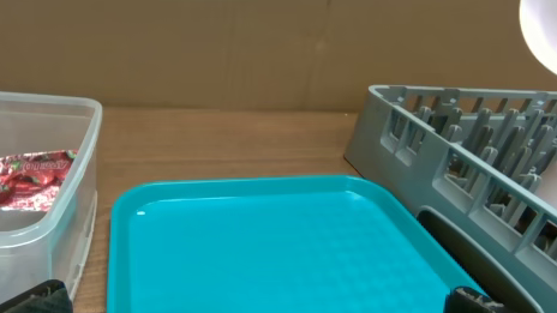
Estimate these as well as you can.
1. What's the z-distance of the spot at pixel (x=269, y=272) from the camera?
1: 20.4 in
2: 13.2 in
2
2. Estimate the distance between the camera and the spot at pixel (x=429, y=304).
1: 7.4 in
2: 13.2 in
2
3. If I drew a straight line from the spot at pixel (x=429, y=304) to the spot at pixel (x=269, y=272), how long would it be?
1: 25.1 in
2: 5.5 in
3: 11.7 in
2
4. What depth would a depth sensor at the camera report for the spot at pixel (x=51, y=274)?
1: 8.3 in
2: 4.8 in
1
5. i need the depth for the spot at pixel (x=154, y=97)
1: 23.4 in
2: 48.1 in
1
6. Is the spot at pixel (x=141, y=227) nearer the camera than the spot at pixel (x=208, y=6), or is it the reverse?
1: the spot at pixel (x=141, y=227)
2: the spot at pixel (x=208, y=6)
1
